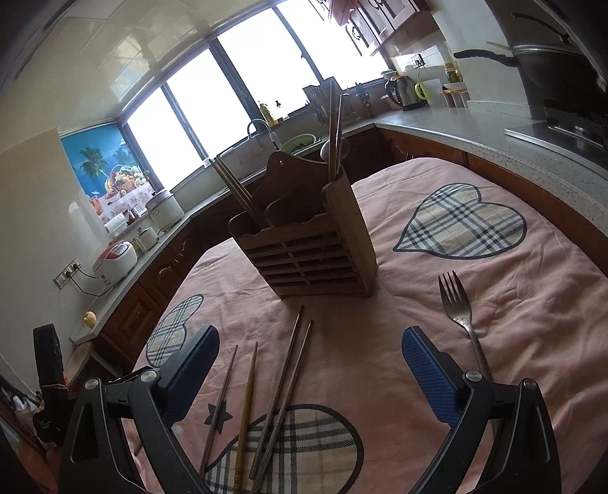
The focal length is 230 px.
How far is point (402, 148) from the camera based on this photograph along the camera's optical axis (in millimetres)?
851

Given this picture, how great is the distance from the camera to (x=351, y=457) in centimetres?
12.4

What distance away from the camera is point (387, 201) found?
0.390m

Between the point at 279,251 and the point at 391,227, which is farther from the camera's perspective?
the point at 391,227

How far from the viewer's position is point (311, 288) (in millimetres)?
282

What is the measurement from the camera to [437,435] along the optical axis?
0.108 meters

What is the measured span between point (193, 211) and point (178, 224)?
168mm

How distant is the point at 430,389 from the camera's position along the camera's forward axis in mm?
73

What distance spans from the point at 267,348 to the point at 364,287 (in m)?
0.131

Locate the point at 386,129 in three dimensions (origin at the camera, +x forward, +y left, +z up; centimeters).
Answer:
(93.3, -37.1, 61.7)

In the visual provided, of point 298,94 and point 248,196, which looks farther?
point 298,94

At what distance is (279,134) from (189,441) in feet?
6.144

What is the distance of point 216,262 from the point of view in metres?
0.543

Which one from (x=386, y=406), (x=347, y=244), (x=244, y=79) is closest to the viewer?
(x=386, y=406)

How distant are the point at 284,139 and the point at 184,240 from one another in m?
1.058

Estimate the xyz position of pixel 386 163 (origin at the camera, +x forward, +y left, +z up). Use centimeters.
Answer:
(121.5, -45.4, 56.1)

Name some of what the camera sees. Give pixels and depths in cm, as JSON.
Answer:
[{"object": "wooden utensil holder", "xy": [308, 246], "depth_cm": 23.6}, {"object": "kettle", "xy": [405, 93], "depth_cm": 99.6}]

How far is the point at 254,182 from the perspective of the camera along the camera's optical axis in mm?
1338
